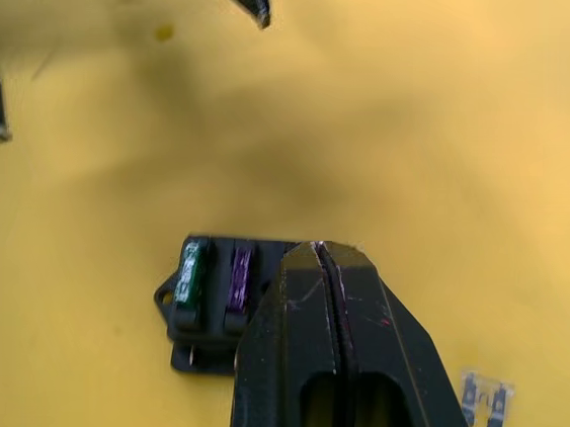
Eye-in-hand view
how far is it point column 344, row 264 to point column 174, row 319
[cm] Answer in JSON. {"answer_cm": 8.9}
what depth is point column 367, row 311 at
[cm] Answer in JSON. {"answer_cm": 6.6}
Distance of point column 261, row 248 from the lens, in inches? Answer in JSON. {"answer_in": 6.2}
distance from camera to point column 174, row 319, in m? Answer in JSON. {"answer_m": 0.143}
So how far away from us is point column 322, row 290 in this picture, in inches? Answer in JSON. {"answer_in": 2.8}
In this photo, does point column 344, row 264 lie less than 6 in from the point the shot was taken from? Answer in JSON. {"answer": true}
